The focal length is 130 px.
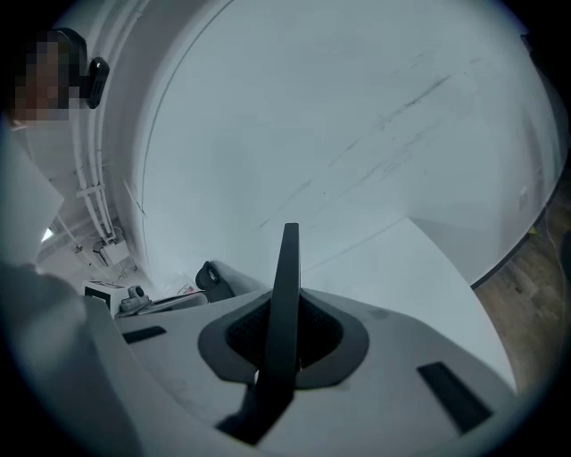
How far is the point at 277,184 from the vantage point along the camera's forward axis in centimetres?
51.1

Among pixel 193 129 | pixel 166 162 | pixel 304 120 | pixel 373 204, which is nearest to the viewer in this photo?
pixel 304 120

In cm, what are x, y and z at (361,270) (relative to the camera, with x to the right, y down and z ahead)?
(24.5, 14.9, 39.2)

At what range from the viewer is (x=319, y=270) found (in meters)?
0.559

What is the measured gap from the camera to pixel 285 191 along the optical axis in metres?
0.512

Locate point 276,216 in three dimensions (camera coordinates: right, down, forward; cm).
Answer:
(-4.4, -3.4, 57.0)

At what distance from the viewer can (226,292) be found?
2.422ft

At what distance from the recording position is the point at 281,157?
0.464 metres

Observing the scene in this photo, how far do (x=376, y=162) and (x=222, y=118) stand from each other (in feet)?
2.070

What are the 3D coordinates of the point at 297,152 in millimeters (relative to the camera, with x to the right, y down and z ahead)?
(39, -254, 439)

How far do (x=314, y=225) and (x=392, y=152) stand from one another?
0.383m

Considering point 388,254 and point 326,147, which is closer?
point 388,254

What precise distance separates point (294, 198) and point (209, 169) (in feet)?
1.480

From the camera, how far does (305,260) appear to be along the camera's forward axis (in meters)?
0.617

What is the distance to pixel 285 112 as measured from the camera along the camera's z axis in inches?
15.44

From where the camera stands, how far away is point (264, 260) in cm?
70.2

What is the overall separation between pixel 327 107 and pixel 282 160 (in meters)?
0.241

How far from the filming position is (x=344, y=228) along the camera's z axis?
49.6 cm

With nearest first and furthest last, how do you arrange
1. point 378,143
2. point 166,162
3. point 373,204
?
point 378,143 < point 373,204 < point 166,162

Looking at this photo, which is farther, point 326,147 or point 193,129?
point 193,129

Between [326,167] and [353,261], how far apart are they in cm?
34.9

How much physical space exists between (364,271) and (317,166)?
15.08 inches

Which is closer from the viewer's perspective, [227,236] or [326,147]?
[326,147]
